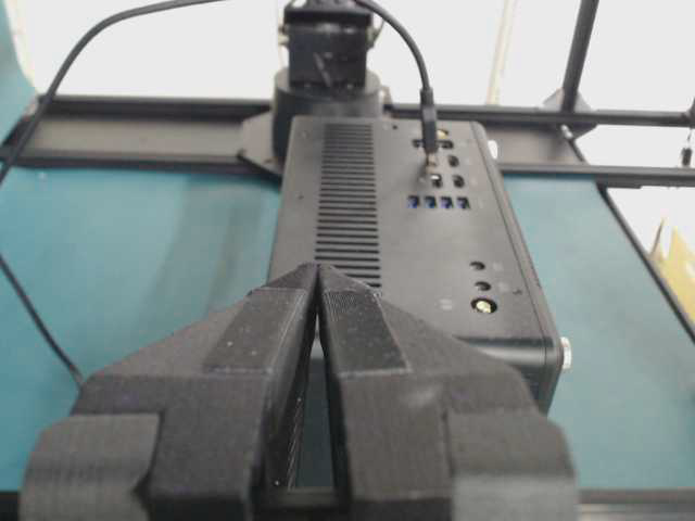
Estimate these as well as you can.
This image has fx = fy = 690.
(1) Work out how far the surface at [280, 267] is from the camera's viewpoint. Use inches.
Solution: The camera is 12.0 inches from the surface at [280, 267].
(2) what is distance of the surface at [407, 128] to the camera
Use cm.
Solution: 43.0 centimeters.
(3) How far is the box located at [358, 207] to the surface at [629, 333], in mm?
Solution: Just about 295 millimeters.
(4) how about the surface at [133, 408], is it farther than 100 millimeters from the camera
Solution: No.
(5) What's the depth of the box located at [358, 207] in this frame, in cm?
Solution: 34.8 centimeters.
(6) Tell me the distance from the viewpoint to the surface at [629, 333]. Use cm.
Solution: The surface at [629, 333] sits about 53.1 centimeters away.
